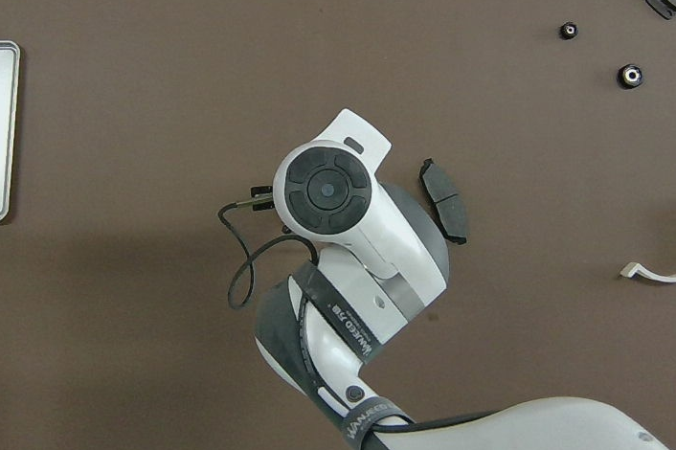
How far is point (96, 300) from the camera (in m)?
0.849
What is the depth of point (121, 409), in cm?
82.7
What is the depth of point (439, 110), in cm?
88.7
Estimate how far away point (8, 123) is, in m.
0.865
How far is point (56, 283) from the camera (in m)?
0.850
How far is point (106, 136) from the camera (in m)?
0.881
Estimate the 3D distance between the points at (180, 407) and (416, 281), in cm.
44.1
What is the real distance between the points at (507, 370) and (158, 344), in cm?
45.2
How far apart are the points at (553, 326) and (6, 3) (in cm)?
85.0
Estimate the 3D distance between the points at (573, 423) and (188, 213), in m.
0.570
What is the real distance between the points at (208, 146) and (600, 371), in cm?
58.7
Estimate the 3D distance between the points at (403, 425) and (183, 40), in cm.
59.7
